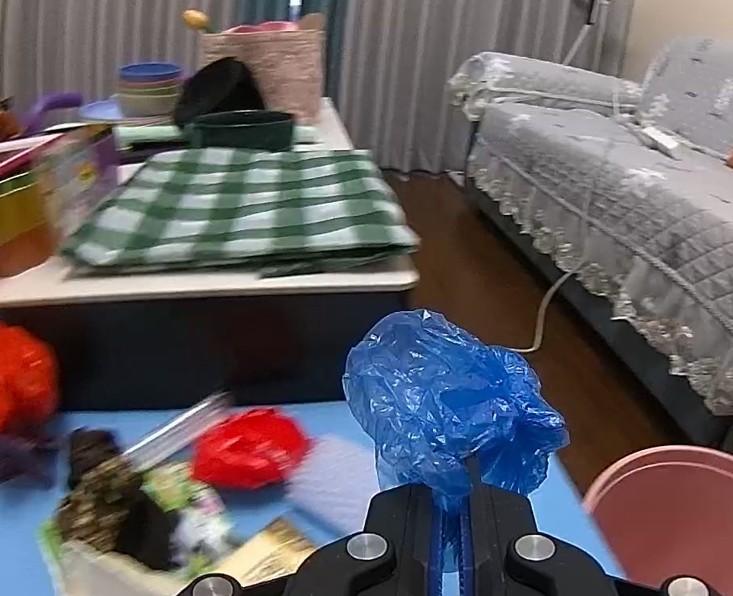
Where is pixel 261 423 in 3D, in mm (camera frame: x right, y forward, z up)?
(-69, 305, -79)

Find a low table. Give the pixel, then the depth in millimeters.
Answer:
(131, 285), 310 millimeters

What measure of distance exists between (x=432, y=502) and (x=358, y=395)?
0.139ft

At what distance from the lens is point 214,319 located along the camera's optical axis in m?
0.323

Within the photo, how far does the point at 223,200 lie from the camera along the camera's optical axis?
43.1cm

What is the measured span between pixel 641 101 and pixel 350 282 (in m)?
1.817

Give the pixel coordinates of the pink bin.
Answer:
[725, 542]

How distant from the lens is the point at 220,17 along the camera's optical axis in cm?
174.5

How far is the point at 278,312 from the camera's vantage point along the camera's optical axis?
1.072 feet

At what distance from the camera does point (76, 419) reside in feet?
1.078

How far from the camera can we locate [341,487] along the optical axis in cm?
26.8

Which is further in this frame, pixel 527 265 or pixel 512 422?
pixel 527 265

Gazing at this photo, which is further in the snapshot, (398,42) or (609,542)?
(398,42)

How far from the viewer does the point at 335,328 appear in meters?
0.339

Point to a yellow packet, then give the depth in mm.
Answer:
(272, 546), 229 mm

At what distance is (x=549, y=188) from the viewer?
1114mm

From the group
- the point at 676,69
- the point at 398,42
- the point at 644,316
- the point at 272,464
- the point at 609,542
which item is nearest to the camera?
the point at 272,464

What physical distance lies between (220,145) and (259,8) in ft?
5.134

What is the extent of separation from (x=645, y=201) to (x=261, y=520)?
81.0 centimetres

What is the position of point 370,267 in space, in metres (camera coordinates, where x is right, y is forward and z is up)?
(0.003, 0.343, 0.021)

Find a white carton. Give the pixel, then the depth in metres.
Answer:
(99,590), 0.164 metres

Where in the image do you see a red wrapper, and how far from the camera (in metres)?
[248, 446], 0.280 metres

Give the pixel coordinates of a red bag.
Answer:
(3, 382)
